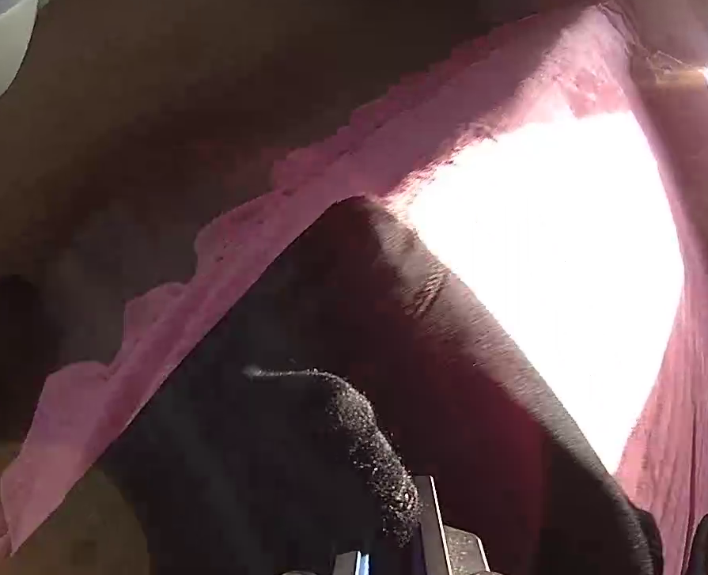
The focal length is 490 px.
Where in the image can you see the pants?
(322, 432)

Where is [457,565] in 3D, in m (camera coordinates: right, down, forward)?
(0.020, 0.054, 0.082)

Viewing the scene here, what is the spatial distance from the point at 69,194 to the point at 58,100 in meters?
0.159

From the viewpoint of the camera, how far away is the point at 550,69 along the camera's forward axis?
1.688 ft

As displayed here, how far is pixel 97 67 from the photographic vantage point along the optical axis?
2.119 ft

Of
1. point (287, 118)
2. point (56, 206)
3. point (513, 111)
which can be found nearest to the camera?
point (513, 111)

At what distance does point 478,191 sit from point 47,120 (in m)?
0.620

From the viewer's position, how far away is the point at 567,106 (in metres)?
0.495

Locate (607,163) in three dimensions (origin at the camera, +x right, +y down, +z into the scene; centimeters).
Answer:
(30.2, -16.2, 52.7)

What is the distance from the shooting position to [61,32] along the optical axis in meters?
0.611

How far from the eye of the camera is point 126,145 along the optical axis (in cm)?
65.9

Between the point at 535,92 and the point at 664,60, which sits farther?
the point at 664,60

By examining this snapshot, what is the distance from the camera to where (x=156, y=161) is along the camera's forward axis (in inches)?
26.93

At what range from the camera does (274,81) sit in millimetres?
862

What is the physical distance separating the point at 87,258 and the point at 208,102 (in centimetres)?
33.7

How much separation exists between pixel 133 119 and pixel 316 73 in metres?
0.406

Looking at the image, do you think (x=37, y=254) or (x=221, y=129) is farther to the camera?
(x=221, y=129)

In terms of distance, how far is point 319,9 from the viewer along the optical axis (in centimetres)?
99.2
